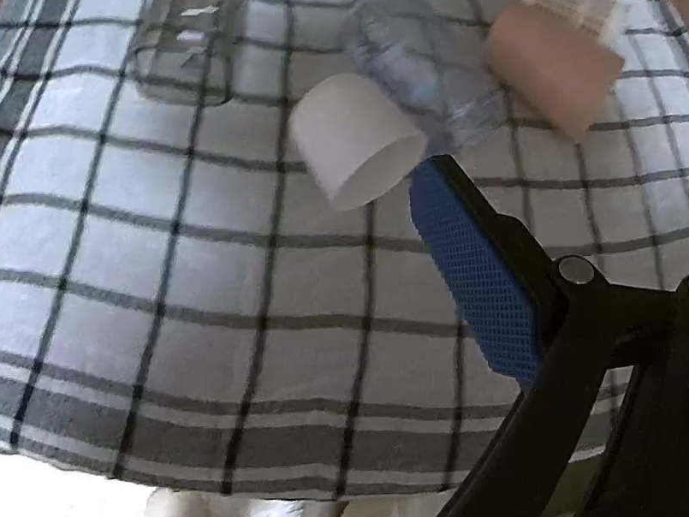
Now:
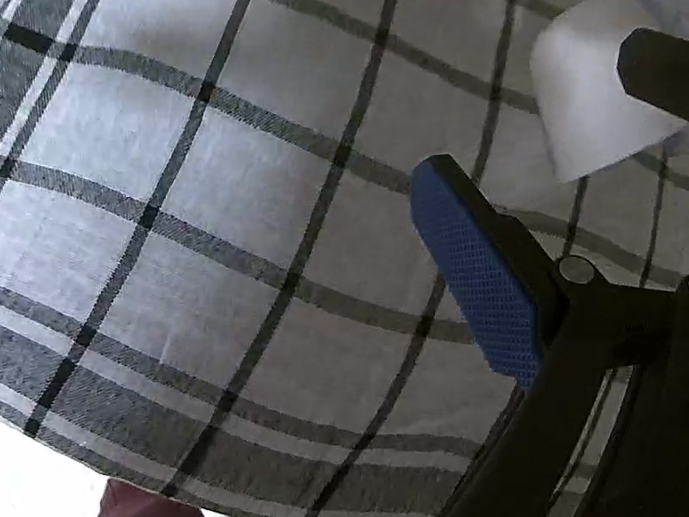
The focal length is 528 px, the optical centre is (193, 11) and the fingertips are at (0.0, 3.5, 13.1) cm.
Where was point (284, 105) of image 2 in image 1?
[134, 206]
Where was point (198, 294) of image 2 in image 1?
[105, 326]
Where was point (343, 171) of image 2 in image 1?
[179, 237]
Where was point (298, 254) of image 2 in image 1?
[159, 290]
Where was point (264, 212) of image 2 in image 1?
[132, 269]
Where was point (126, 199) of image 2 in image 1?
[47, 276]
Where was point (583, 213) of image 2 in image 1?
[377, 227]
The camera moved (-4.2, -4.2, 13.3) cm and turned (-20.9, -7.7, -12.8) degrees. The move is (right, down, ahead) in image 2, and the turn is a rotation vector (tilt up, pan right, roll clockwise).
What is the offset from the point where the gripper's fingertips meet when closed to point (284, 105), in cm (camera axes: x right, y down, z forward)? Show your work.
Match in image 1: (134, 206)
Lens distortion: too large to triangulate
Estimated depth: about 20.4 cm
Right of the camera = (x - centre x) * depth / focal length = (284 - 193) * 20.4 / 528 = 3.5 cm
Down from the camera = (y - centre y) * depth / focal length = (105 - 11) * 20.4 / 528 = 3.6 cm
From the fingertips = (right, down, depth) - fingertips = (3.5, 3.6, 20.4) - (0.0, 3.5, 13.1) = (3.5, 0.1, 7.3) cm
Would the fingertips close on that exact spot? no
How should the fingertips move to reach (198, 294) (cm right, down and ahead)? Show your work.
Match in image 1: (105, 326)
Lens distortion: too large to triangulate
Estimated depth: about 17.4 cm
Right of the camera: about 0.2 cm
Down from the camera: about 10.4 cm
From the fingertips = (right, down, depth) - fingertips = (0.2, 10.4, 17.4) - (0.0, 3.5, 13.1) = (0.2, 6.9, 4.3) cm
Would the fingertips close on that exact spot? no
